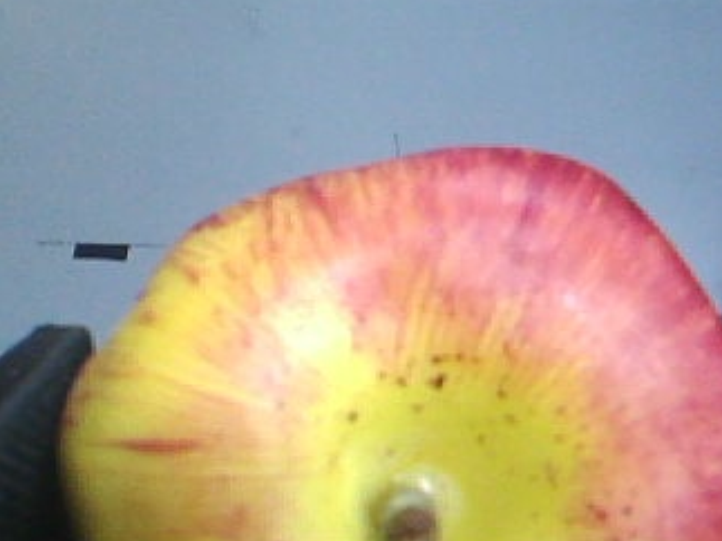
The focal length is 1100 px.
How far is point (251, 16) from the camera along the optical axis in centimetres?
152.2

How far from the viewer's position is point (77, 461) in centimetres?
10.5

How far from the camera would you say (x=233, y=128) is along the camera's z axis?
4.656 feet

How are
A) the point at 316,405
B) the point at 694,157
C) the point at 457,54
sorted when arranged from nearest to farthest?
1. the point at 316,405
2. the point at 694,157
3. the point at 457,54

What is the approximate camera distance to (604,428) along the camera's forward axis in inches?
4.00

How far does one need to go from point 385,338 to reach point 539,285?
0.61 inches

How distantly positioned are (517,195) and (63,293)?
1248 millimetres

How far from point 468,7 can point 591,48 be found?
0.600ft

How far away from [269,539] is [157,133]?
4.467 feet

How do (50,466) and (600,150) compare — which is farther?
(600,150)

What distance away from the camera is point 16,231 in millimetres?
1352

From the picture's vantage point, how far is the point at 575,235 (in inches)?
4.20

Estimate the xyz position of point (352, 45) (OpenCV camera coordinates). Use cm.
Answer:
(-1.3, -30.6, 148.5)

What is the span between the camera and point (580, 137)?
4.550 ft

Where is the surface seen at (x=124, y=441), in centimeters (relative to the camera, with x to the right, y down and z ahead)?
(-2.1, 1.5, 10.2)

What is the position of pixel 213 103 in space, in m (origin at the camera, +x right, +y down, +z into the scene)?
(-0.194, -0.218, 1.443)

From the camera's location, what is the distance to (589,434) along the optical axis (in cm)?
10.1

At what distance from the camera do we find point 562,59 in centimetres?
145.7

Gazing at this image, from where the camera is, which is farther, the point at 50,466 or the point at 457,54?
the point at 457,54

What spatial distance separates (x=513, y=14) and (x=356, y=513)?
1.467 metres

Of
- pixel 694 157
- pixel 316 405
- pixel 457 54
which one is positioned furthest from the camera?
pixel 457 54
